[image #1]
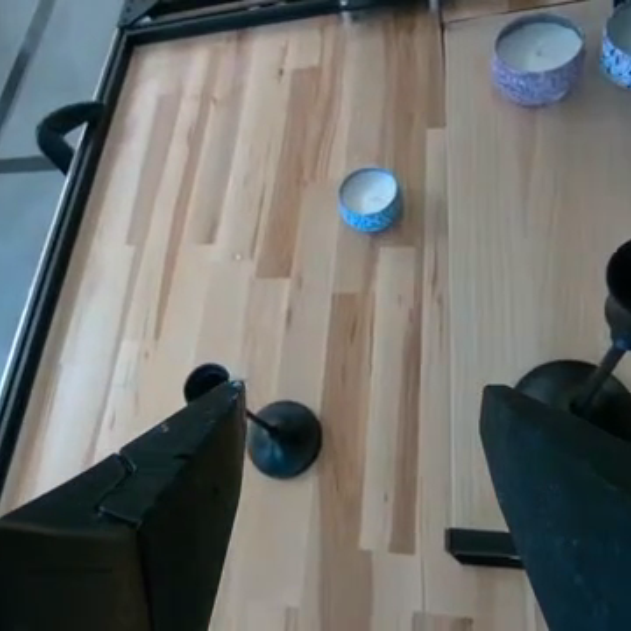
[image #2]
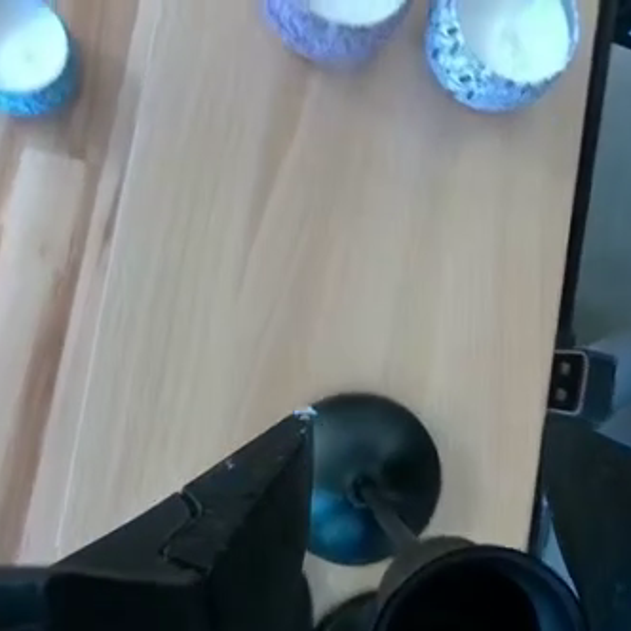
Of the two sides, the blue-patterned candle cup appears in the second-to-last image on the right.
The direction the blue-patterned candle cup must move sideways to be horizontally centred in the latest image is right.
